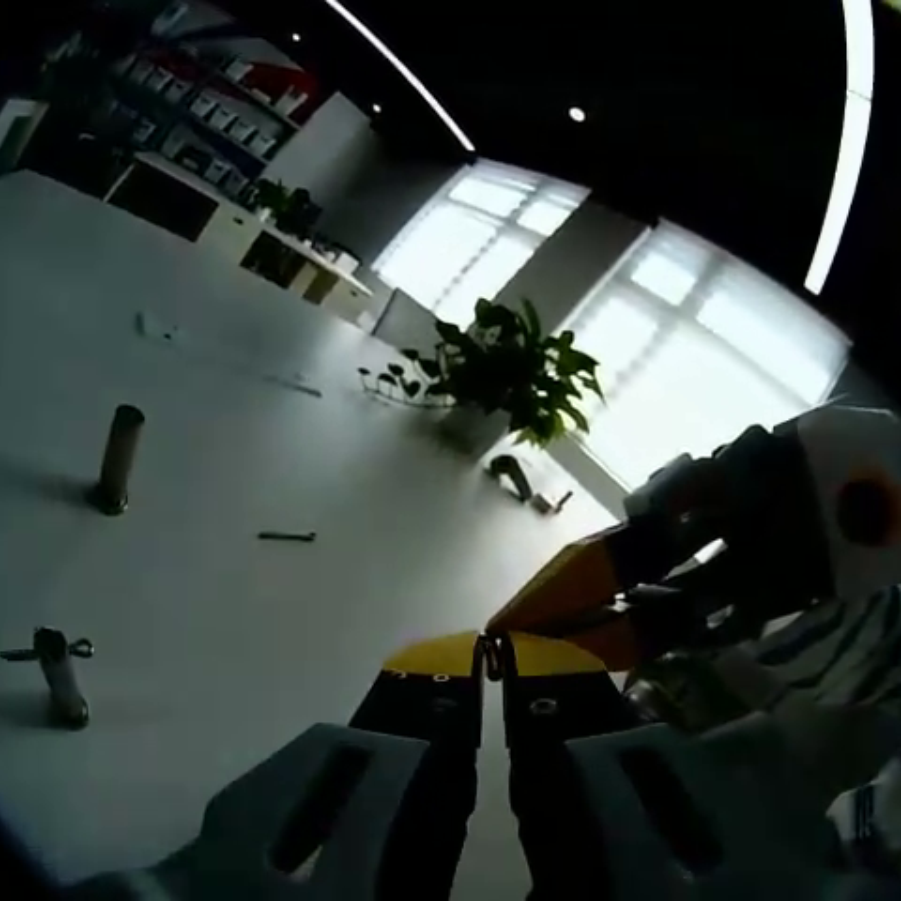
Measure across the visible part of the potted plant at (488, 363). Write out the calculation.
Physical span: about 27.7 cm
Endpoints: (464, 424), (511, 309)
Apparent span = sqrt((511 - 464)^2 + (424 - 309)^2) = 124 px
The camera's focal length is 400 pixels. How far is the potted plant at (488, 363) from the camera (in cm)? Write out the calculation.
Distance from the camera = focal length * physical span / apparent span = 400 * 27.7 / 124 = 89.4 cm
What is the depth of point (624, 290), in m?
2.575
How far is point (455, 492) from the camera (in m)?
0.630
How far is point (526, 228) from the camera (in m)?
3.137
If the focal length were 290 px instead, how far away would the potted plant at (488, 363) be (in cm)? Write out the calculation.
Distance from the camera = focal length * physical span / apparent span = 290 * 27.7 / 124 = 64.8 cm
